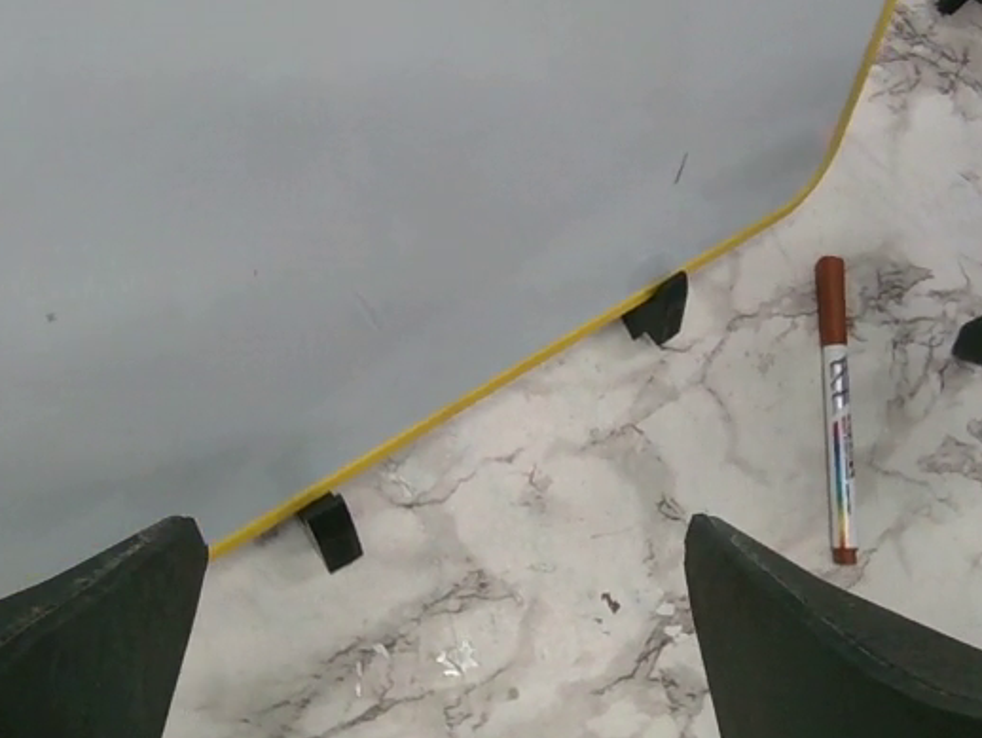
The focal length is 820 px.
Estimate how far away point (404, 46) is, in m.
0.168
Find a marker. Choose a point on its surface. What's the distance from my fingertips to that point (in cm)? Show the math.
Where the fingertips would meet: pixel (441, 535), depth ≈ 14.9 cm
Marker: pixel (827, 268), depth ≈ 37.8 cm
Forward = object depth - fingertip depth = 37.8 - 14.9 = 22.9 cm
Right of the fingertips ≈ 16.7 cm
Down from the fingertips ≈ -9.4 cm
Straight-line distance = sqrt(forward^2 + right^2 + down^2) = sqrt(22.9^2 + 16.7^2 + (-9.4)^2) = 29.9 cm
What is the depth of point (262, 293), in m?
0.188
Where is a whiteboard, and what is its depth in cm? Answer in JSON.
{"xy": [124, 226], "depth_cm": 15.5}
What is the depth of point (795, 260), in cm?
38.3
